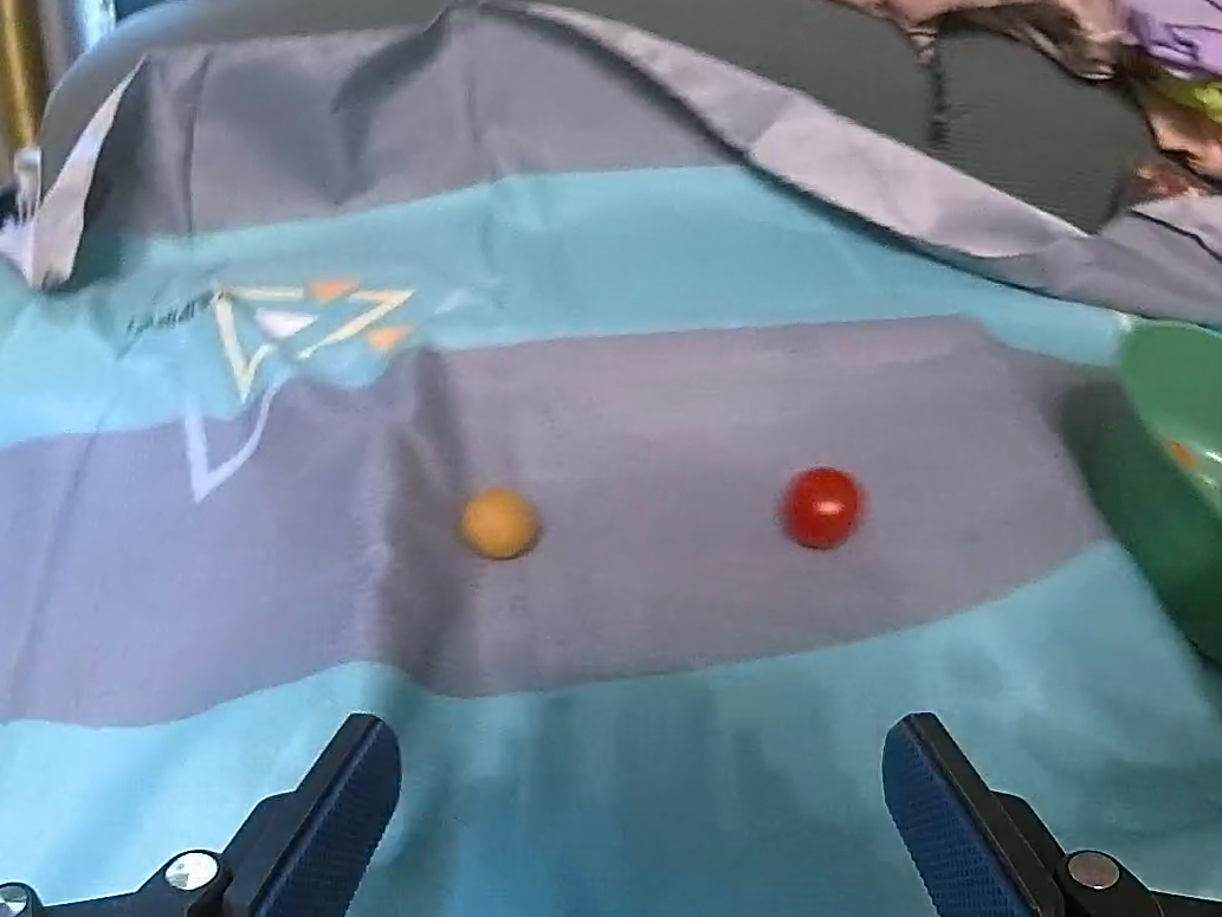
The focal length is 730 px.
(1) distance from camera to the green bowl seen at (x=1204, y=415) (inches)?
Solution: 12.9 inches.
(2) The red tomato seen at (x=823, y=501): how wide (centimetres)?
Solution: 3.0 centimetres.
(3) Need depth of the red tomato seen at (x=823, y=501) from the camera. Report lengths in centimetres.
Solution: 27.0 centimetres.
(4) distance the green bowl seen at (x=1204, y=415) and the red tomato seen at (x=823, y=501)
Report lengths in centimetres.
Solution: 26.7 centimetres.
